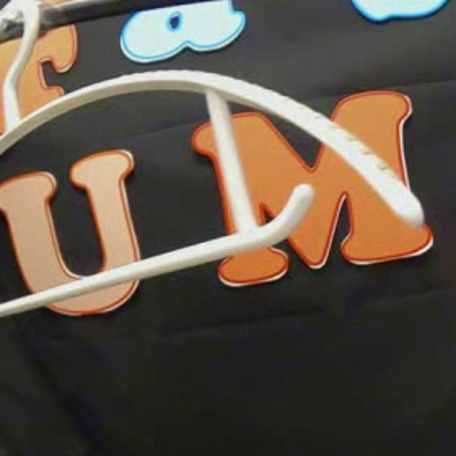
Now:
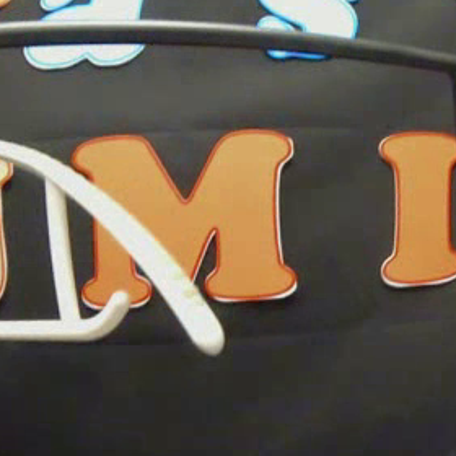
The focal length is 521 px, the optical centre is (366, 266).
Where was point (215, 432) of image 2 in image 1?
[367, 398]
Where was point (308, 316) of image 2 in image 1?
[443, 274]
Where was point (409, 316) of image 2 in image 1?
out of view
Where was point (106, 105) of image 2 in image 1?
hidden
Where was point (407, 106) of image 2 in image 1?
out of view
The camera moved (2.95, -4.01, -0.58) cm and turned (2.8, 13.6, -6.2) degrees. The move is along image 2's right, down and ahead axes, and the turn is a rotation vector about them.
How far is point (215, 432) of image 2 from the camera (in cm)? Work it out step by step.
Same point in image 1: (367, 398)
Lens distortion: too large to triangulate
Depth by eye ~ 87.0 cm
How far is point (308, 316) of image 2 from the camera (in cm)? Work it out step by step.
Same point in image 1: (443, 274)
Lens distortion: too large to triangulate
Depth by eye ~ 89.9 cm
